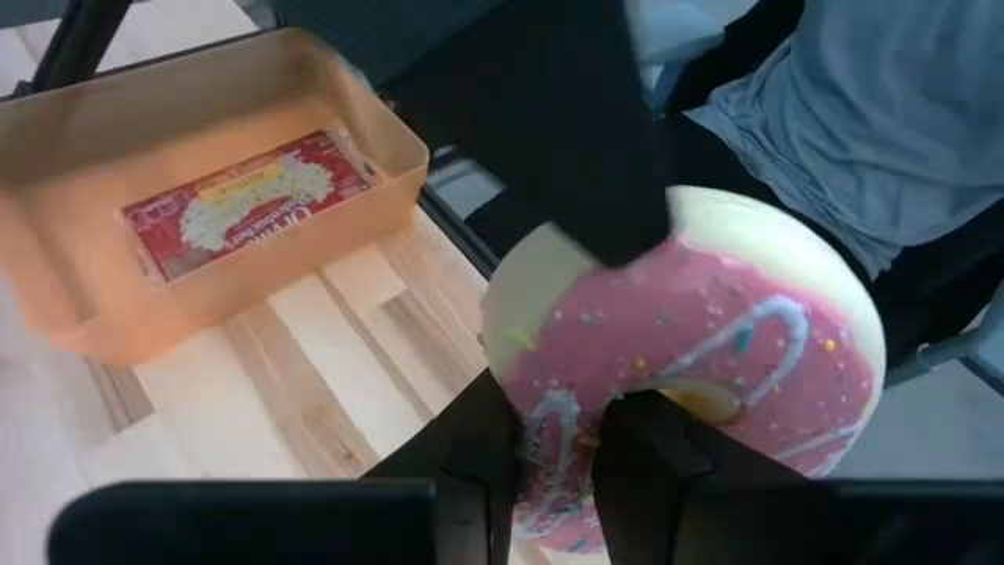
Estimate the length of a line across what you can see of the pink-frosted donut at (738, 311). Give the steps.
True size ≈ 6.1 cm
Edge pixels: (514, 405), (869, 300)
Size in the image = √((869 − 514)² + (405 − 300)²) = 370 px
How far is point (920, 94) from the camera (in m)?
0.639
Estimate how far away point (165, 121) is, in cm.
39.6
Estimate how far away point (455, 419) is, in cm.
7.4
